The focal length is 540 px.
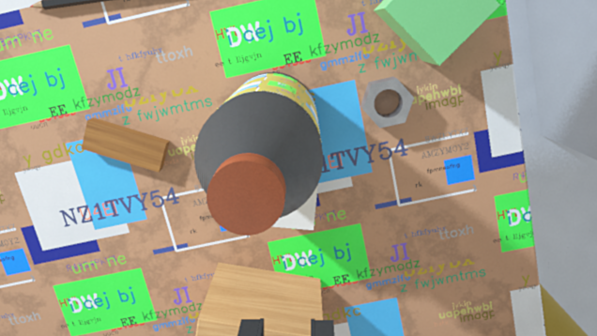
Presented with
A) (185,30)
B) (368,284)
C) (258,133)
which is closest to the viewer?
(258,133)

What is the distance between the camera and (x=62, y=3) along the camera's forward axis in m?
0.377

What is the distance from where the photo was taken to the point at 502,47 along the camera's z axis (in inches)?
15.34

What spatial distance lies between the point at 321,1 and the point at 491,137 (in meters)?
0.162

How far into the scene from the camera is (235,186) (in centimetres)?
20.5

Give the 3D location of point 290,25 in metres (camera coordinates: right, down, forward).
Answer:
(-0.006, -0.103, 0.387)

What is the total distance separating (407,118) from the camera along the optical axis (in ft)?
1.323

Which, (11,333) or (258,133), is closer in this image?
(258,133)

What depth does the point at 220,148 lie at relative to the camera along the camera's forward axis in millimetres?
236

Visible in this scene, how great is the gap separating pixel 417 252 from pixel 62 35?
0.315 m

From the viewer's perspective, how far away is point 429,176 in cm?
41.4

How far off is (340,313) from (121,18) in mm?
284

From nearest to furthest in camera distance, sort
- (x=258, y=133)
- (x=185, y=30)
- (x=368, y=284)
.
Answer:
(x=258, y=133), (x=185, y=30), (x=368, y=284)

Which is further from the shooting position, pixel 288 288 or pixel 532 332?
pixel 532 332

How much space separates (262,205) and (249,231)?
1.2 cm

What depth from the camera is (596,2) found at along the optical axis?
880 millimetres

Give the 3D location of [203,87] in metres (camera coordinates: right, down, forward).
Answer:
(-0.070, -0.059, 0.399)

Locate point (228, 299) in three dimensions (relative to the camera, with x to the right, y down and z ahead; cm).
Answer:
(-4.9, 9.3, 37.9)

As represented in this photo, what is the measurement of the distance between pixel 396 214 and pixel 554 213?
1003 millimetres

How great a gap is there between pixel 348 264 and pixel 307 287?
4.0 centimetres

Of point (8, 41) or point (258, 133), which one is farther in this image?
point (8, 41)

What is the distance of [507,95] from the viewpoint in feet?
1.306

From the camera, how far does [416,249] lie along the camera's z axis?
430mm
